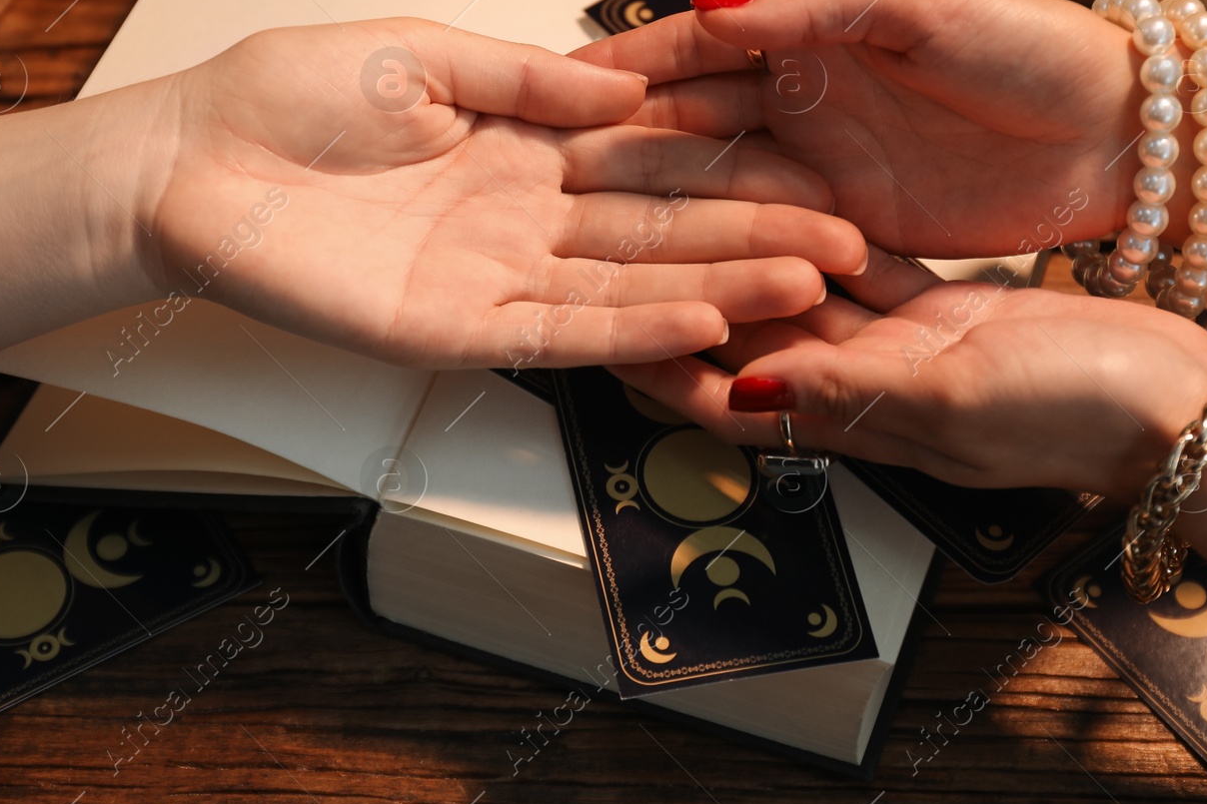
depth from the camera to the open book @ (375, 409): 449 mm
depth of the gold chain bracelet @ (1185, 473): 408 mm
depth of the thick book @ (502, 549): 429 mm
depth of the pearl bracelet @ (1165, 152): 446 mm
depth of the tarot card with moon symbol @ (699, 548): 431 mm
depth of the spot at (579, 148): 474 mm
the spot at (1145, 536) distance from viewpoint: 420 mm
